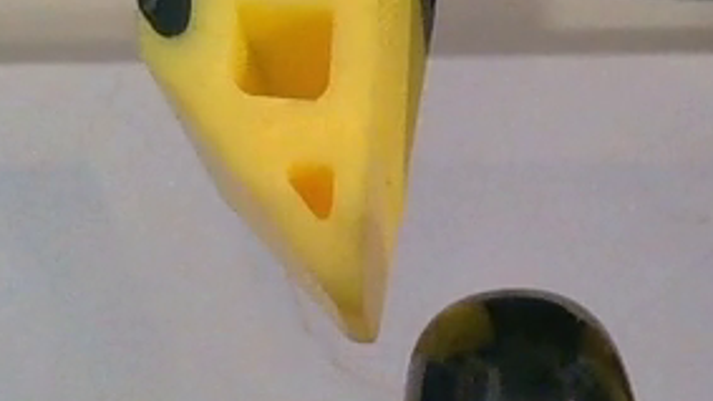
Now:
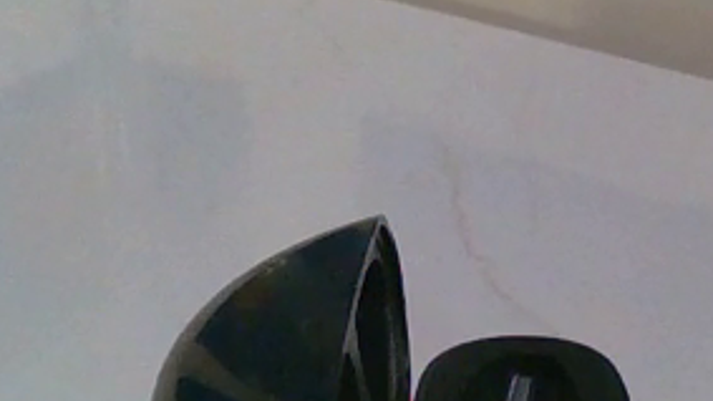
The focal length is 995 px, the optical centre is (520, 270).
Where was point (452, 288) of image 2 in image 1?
[299, 379]
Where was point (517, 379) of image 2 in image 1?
on the gripper
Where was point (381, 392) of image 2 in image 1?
on the gripper
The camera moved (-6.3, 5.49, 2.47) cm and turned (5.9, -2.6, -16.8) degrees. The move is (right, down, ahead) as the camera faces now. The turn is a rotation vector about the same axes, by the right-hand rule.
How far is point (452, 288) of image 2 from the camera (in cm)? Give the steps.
Match in image 1: (299, 379)
Lens distortion: small
Without the rotation = (299, 379) rotated by (-5.9, 2.6, 16.8) degrees = (306, 418)
Parallax in x = 306 − 452 = -146 px
Pixels from centre = 306 − 520 = -214 px
Depth = (focal length × move right − pixels from centre × move ahead) ÷ parallax = (995 × (-6.3) − (-214) × 2.47) ÷ (-146) = (-6268.5 − (-528.58)) ÷ (-146) = -5739.92 ÷ (-146) = 39.3 cm
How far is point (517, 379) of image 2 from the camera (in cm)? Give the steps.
Match in image 1: it moves with the camera, so can't triangulate
Depth by eye ≈ 9.7 cm
